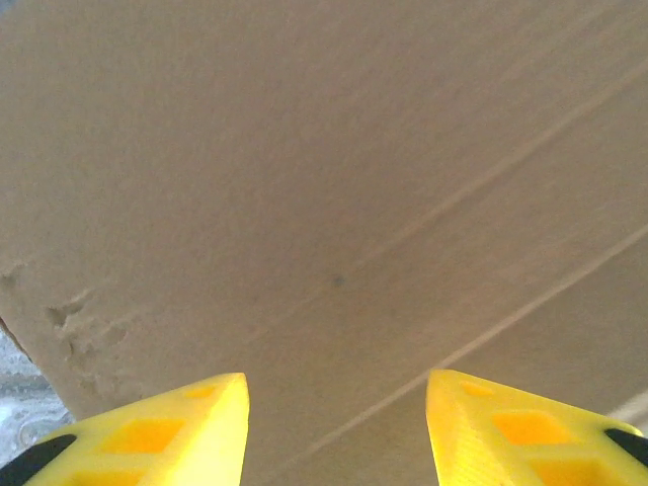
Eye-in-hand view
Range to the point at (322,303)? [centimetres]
11.7 cm
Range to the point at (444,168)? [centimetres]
11.5 cm
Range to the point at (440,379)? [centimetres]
8.3 cm
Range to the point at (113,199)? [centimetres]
11.8 cm
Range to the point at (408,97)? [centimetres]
11.4 cm
